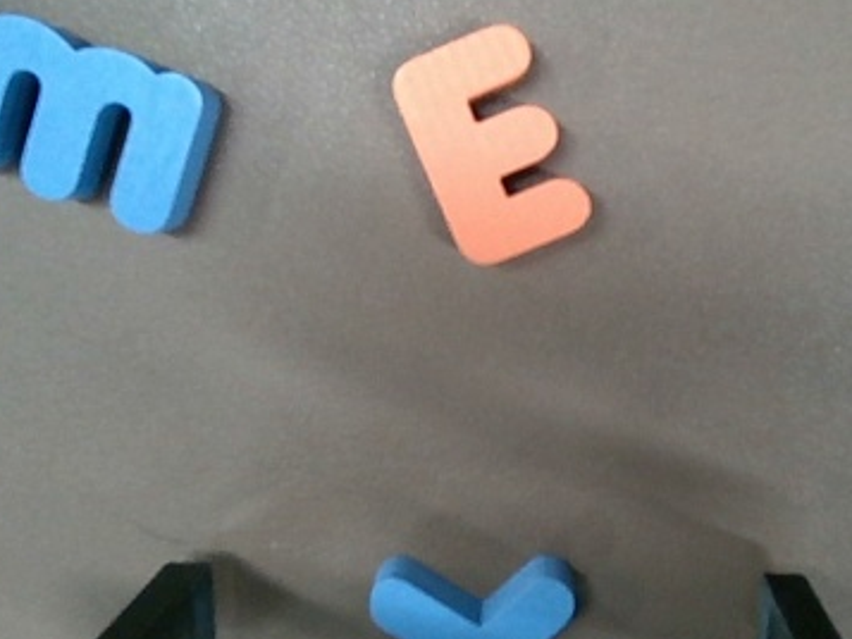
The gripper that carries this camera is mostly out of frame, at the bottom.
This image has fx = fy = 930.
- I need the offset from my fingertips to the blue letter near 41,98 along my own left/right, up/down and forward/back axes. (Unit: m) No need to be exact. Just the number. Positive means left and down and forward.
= [0.06, -0.09, -0.02]
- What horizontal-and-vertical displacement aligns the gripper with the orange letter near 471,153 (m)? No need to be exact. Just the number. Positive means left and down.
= [0.00, -0.08]
